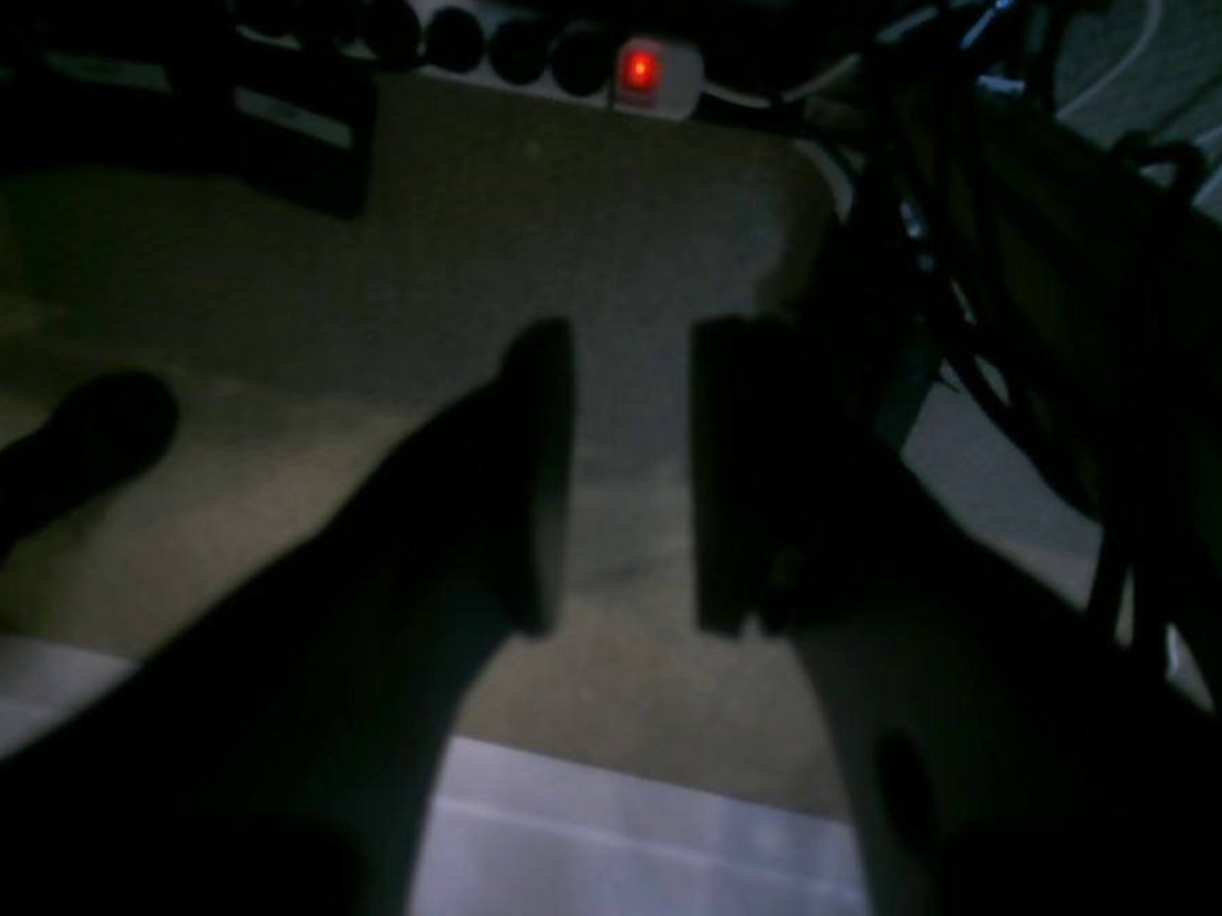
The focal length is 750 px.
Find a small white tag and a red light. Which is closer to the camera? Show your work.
Small white tag: pixel (255, 105), depth ≈ 53.5 cm
Red light: pixel (641, 70), depth ≈ 44.1 cm
Compare the depths: 44.1 < 53.5
Closer to the camera: red light
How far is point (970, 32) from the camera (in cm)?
41.9
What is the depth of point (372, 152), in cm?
56.6
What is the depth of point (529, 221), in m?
0.582
